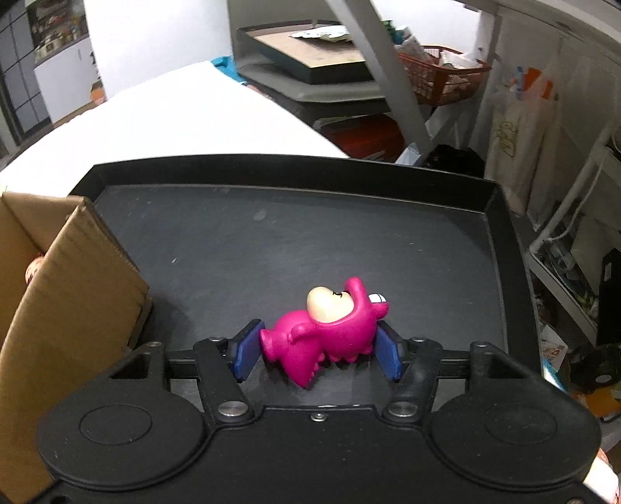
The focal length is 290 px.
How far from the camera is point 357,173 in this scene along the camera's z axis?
213mm

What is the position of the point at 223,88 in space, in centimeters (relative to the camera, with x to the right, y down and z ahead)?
(-16.0, -27.9, 40.7)

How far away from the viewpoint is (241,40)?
0.541m

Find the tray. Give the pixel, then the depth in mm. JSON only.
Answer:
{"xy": [272, 240], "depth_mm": 202}

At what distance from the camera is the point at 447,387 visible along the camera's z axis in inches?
5.30

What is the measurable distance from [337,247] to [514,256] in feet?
0.402

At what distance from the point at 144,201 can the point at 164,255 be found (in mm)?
80

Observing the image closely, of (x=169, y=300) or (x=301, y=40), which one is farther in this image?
(x=301, y=40)

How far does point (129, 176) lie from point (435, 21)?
71.8 cm

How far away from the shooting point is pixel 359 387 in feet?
0.467

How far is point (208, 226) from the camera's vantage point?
213mm

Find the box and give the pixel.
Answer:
(70,291)

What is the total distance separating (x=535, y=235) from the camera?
1.352 feet

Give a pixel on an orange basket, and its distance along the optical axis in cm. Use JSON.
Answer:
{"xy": [439, 78], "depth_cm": 36.2}

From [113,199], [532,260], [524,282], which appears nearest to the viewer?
[524,282]

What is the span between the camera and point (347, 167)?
0.210 m

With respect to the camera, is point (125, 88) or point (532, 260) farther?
point (125, 88)

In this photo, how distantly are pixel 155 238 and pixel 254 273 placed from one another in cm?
9.7

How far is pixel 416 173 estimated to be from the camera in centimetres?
20.4

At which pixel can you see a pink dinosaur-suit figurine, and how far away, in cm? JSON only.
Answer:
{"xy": [330, 330], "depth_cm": 11.6}

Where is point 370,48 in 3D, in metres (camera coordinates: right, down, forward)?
(0.067, -0.277, 0.310)
